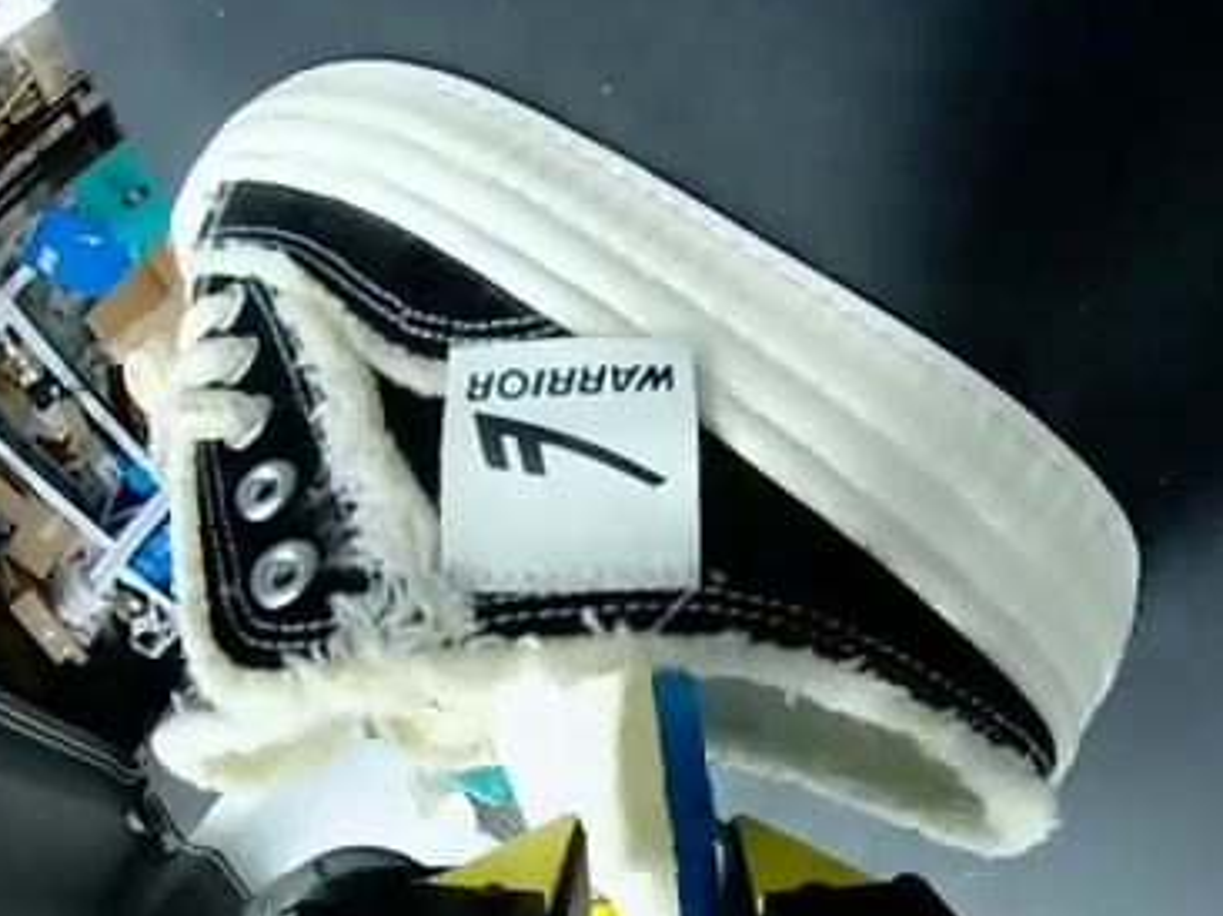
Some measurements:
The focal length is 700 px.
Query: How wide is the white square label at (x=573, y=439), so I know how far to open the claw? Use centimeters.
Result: About 3.5 centimeters
